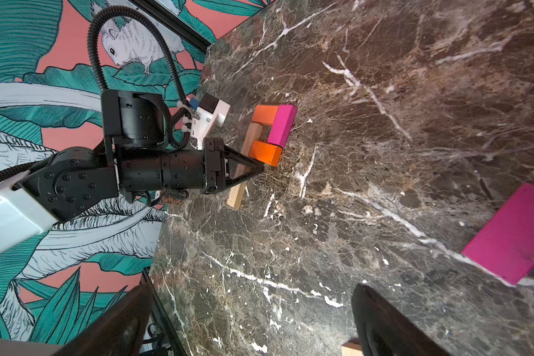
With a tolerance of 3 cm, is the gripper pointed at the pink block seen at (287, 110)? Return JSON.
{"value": false}
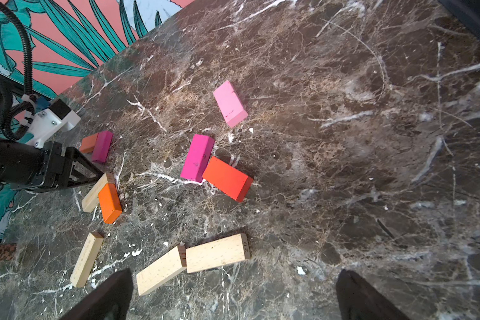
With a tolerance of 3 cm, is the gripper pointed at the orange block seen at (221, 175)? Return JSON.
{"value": false}
